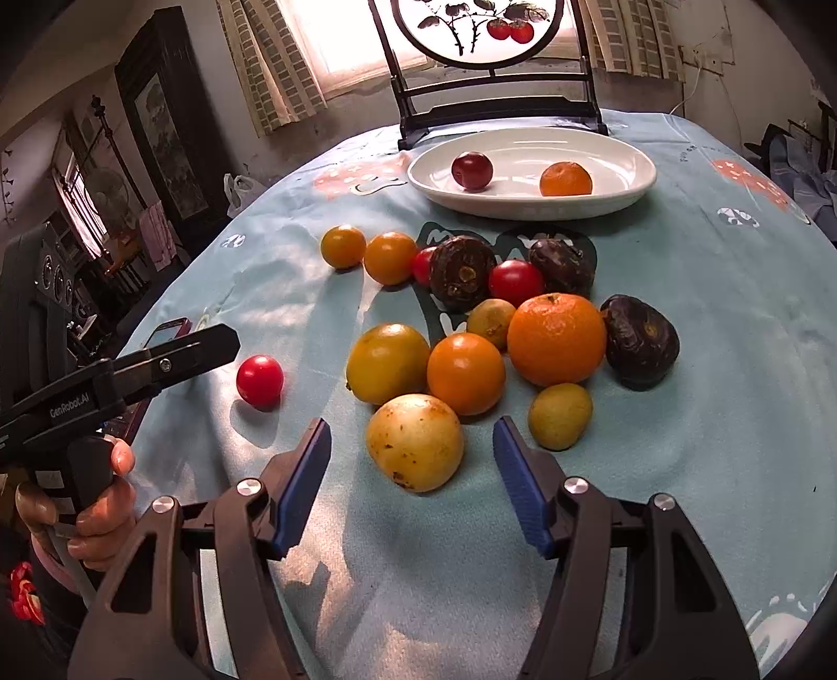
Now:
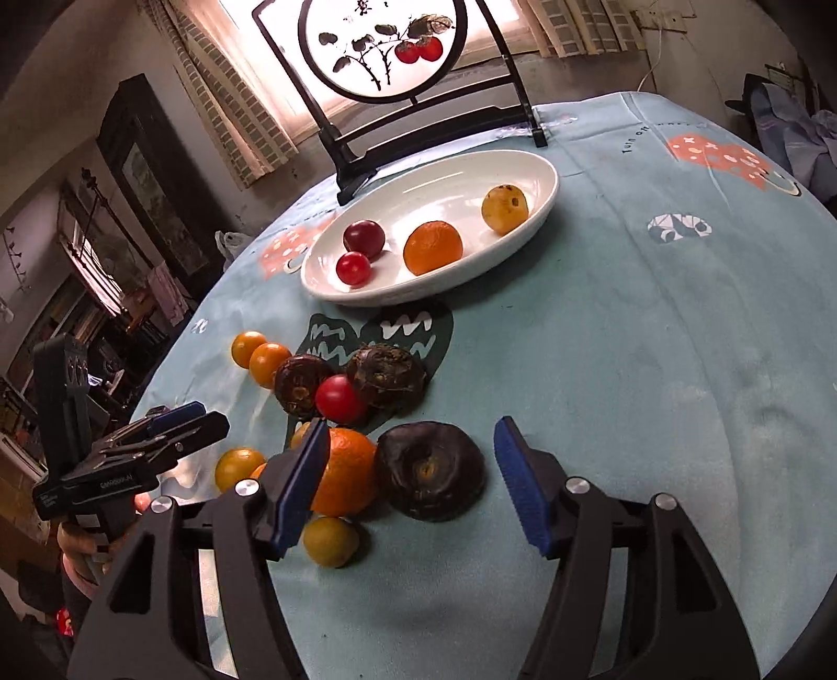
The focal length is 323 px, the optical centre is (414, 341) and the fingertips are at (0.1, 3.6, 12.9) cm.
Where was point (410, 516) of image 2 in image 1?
[621, 384]
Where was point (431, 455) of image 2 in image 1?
[647, 320]
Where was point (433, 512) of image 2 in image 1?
[656, 370]
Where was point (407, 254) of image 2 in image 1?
[544, 182]
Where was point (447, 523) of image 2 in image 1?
[653, 390]
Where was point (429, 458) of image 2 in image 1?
[647, 322]
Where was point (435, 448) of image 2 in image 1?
[649, 314]
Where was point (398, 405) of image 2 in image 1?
[584, 291]
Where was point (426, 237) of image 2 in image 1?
[568, 171]
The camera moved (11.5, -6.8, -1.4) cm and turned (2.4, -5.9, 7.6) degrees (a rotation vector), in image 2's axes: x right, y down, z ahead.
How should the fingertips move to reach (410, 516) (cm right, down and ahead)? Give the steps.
Same point in image 1: (621, 384)
Lens distortion: too large to triangulate
Estimated depth: about 12.3 cm
Right of the camera: about -0.2 cm
Down from the camera: about 7.5 cm
Offset = (right, down, depth) - fingertips = (-0.2, 7.5, 12.3) - (0.1, 3.6, 12.9) = (-0.3, 3.9, -0.6) cm
If I closed now, would that point be between the fingertips? no
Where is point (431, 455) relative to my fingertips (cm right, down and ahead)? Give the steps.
Same point in image 1: (647, 320)
Lens distortion: too large to triangulate
Estimated depth: about 12.6 cm
Right of the camera: about 0.7 cm
Down from the camera: about 4.7 cm
Offset = (right, down, depth) - fingertips = (0.7, 4.7, 12.6) - (0.1, 3.6, 12.9) = (0.6, 1.1, -0.3) cm
If I closed now, would that point be between the fingertips? yes
